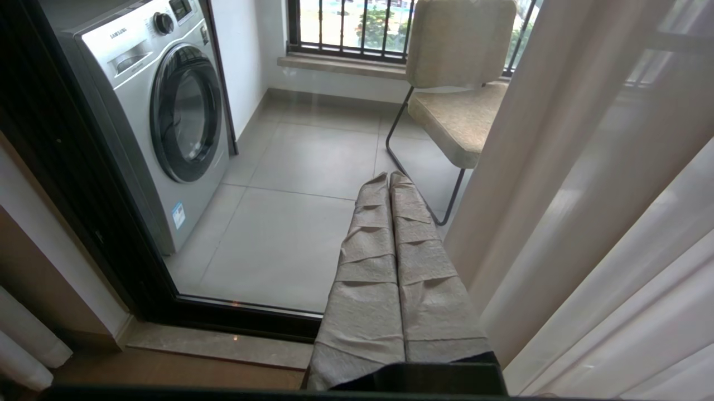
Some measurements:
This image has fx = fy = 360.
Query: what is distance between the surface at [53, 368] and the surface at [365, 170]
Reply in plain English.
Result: Somewhere around 1.32 meters.
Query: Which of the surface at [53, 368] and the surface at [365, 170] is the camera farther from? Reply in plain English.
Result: The farther one is the surface at [365, 170].
